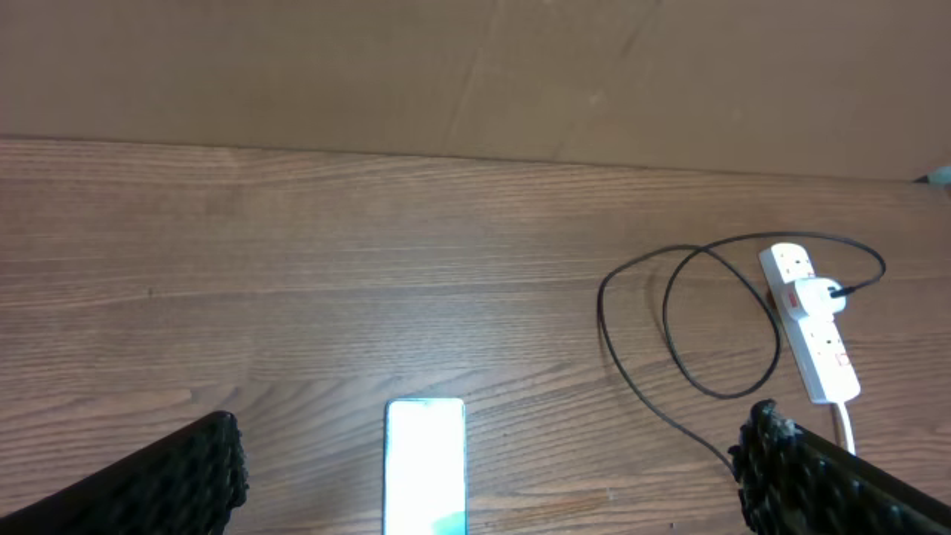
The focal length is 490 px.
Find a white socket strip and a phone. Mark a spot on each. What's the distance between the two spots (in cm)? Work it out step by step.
White socket strip: pixel (829, 379), depth ≈ 58.9 cm
Phone: pixel (424, 459), depth ≈ 44.9 cm
Offset across the image ≈ 48.6 cm
Depth offset = 58.9 - 44.9 = 14.0 cm
Distance = √(offset across the image² + depth offset²) = √(48.6² + 14.0²) = 50.6 cm
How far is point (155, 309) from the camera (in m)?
0.442
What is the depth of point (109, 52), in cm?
39.3
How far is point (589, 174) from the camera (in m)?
0.635
